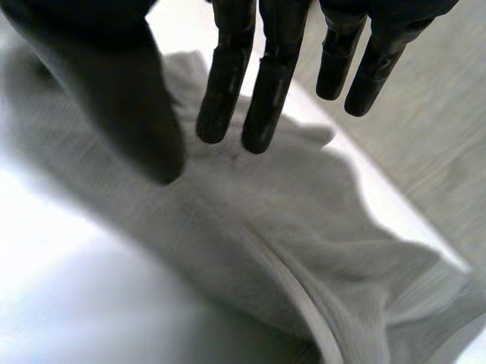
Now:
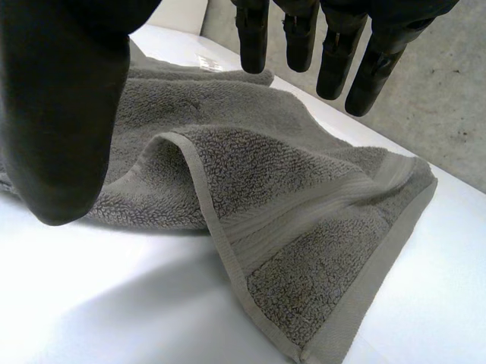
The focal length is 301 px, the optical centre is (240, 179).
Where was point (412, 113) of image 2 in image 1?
[475, 217]
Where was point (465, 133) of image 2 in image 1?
out of view
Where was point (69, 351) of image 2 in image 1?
out of view
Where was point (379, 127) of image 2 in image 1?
[431, 218]
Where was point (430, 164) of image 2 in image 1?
[479, 282]
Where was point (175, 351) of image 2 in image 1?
out of view
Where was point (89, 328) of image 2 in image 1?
out of view
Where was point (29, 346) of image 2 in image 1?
out of view
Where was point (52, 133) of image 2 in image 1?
on the gripper
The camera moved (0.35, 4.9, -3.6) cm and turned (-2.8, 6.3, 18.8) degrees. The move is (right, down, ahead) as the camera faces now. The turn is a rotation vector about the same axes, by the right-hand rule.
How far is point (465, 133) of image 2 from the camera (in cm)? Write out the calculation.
Same point in image 1: out of view, so can't triangulate
Depth ≈ 56.7 cm
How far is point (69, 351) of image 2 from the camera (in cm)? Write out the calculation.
Same point in image 1: out of view, so can't triangulate
Depth ≈ 12.8 cm
